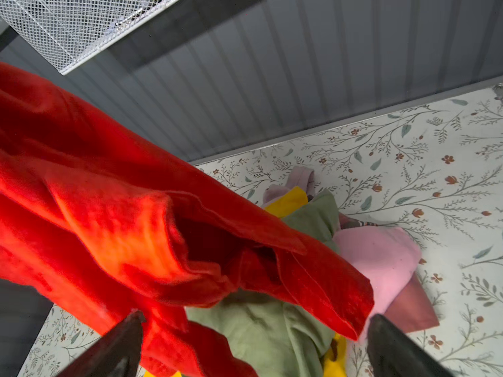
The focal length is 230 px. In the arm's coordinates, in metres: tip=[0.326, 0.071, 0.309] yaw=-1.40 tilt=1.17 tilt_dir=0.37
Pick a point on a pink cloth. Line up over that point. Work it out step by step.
Pink cloth: pixel (380, 258)
Going straight down, the gripper lands at: (331, 360)
Error right in the image: about 0.081 m
Error up in the image: about 0.108 m
Image right, in the arm's axes = (cos(yaw), sin(yaw)) = (cos(-1.40), sin(-1.40)) = (0.170, -0.985)
Image up, in the arm's axes = (-sin(yaw), cos(yaw)) = (0.985, 0.170)
Move = error right * image right + error up * image up = 0.081 * (0.170, -0.985) + 0.108 * (0.985, 0.170) = (0.120, -0.061) m
Goal = tip + move = (0.326, 0.071) + (0.120, -0.061) = (0.446, 0.010) m
Length of the move = sqrt(0.120^2 + (-0.061)^2) = 0.135 m
Already lined up (within 0.02 m)? 0.135 >= 0.02, so no
